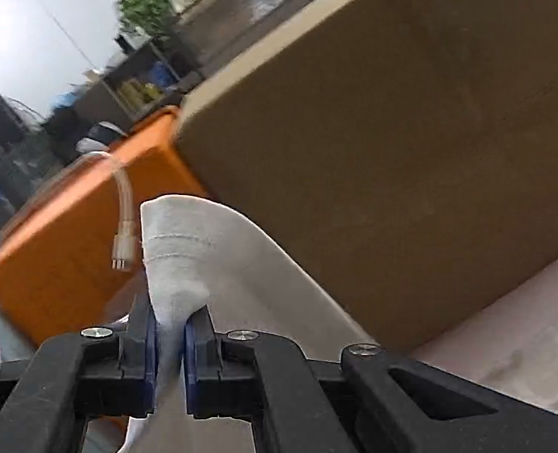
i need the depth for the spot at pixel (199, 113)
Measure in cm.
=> ~38.0 cm.
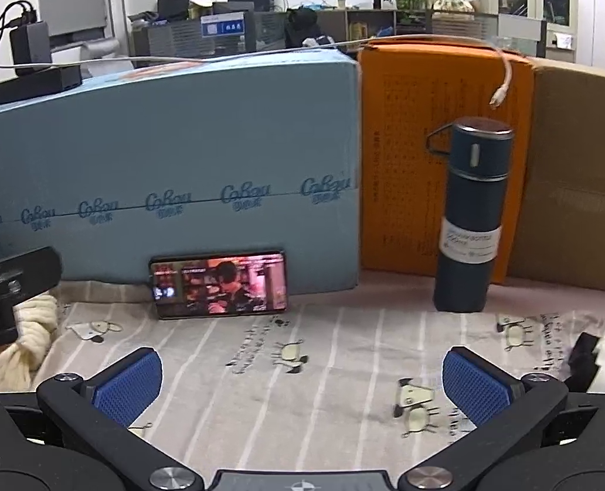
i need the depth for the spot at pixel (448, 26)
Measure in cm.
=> ~263.1 cm.
